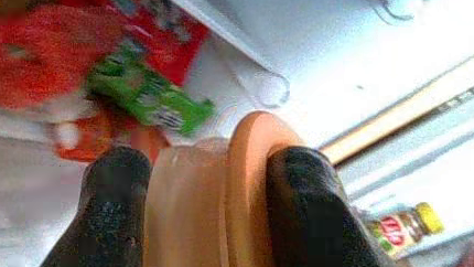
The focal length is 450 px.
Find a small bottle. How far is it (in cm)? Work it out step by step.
Pixel: (398, 231)
Opposite edges: (398, 212), (414, 243)
Apparent size = sqrt((414 - 398)^2 + (243 - 212)^2) = 35 px
True size ≈ 3.7 cm
Depth = focal length * true size / apparent size = 450 * 3.7 / 35 = 47.6 cm
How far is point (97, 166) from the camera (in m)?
0.094
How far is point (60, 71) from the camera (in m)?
0.463
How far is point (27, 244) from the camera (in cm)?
76.3
